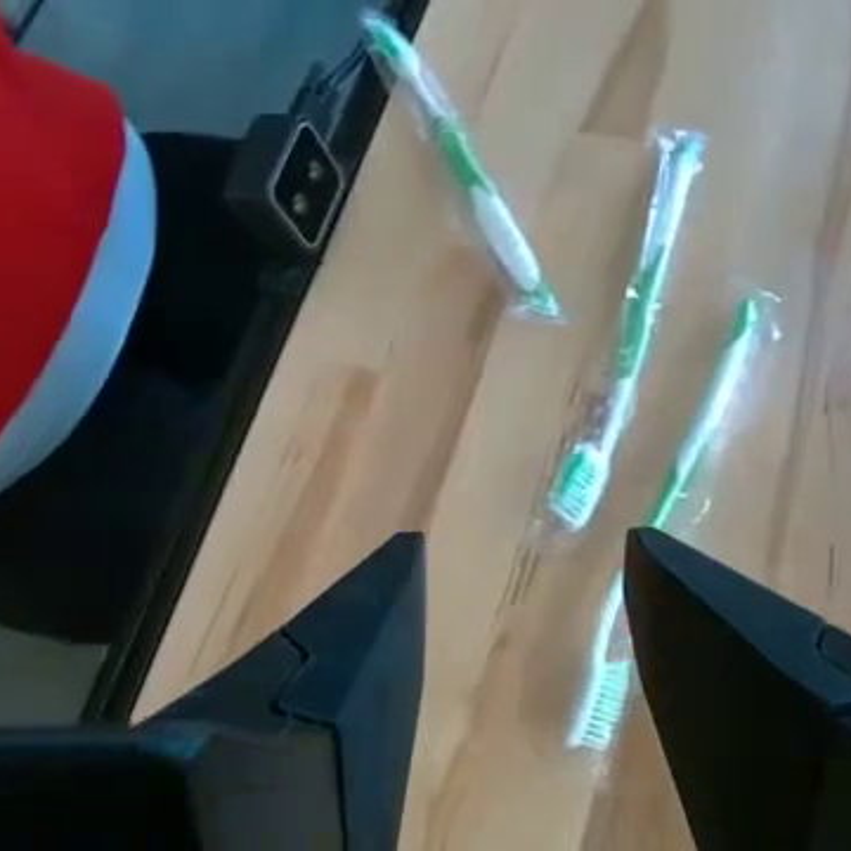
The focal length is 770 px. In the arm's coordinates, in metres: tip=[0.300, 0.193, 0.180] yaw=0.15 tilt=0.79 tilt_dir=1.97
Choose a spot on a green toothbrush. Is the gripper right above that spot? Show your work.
Green toothbrush: pixel (582, 476)
Going straight down, the gripper lands at: (620, 670)
Error right in the image: about -0.008 m
Error up in the image: about 0.068 m
Image right, in the arm's axes = (cos(yaw), sin(yaw)) = (cos(0.15), sin(0.15)) = (0.989, 0.149)
Image up, in the arm's axes = (-sin(yaw), cos(yaw)) = (-0.149, 0.989)
Move = error right * image right + error up * image up = -0.008 * (0.989, 0.149) + 0.068 * (-0.149, 0.989) = (-0.018, 0.066) m
Goal = tip + move = (0.300, 0.193) + (-0.018, 0.066) = (0.282, 0.259) m
Distance to move = sqrt((-0.018)^2 + 0.066^2) = 0.068 m
Lined up (within 0.02 m)? 0.068 >= 0.02, so no
